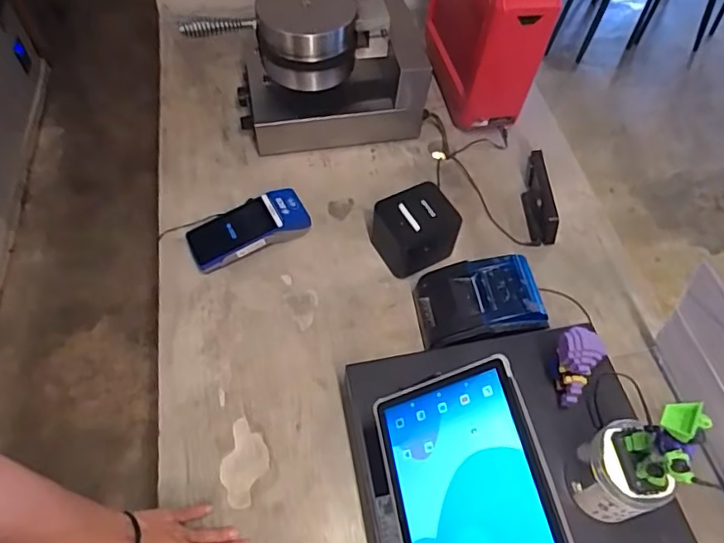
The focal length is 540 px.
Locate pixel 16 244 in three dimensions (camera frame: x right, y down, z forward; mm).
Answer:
(-1121, -90, 1785)

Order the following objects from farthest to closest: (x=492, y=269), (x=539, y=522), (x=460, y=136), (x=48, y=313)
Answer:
(x=48, y=313) > (x=460, y=136) > (x=492, y=269) > (x=539, y=522)

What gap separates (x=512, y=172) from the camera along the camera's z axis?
1097mm

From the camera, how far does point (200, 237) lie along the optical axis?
92.7 centimetres

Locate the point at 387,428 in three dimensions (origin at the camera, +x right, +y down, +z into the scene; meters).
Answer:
(0.028, 0.172, 0.606)

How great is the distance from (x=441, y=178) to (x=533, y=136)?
0.713 ft

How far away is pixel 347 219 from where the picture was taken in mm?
995

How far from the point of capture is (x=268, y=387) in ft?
2.698

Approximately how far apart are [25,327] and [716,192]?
2.465 m

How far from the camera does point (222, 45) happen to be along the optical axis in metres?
1.198

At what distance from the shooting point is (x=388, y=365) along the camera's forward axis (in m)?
0.768

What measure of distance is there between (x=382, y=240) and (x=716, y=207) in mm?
1794

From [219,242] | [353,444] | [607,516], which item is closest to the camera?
[607,516]

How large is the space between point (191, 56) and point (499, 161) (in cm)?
71.4

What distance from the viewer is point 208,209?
959mm

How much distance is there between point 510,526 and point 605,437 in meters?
0.172

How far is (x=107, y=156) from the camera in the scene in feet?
6.632

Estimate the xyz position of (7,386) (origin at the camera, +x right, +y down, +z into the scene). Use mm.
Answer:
(-966, 312, 1518)

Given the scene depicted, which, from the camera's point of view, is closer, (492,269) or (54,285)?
(492,269)

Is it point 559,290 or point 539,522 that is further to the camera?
point 559,290

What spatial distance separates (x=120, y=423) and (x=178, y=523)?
38.93 inches

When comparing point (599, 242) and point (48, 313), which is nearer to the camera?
point (599, 242)

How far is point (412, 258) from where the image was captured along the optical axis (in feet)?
2.902
